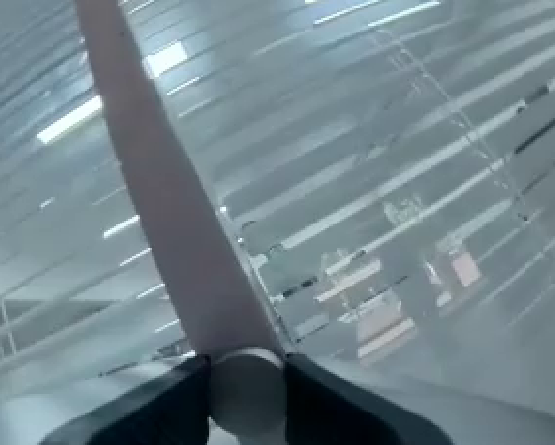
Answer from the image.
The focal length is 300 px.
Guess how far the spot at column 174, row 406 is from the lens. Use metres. About 0.076 m from the camera.
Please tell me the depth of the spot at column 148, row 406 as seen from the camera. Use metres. About 0.064 m from the camera.
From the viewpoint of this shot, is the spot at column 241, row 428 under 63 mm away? No.
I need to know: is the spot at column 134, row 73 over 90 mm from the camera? Yes.
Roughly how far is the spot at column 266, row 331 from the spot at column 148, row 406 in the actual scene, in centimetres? My estimate is 5.4 cm.
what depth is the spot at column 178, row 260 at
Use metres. 0.119 m or so.
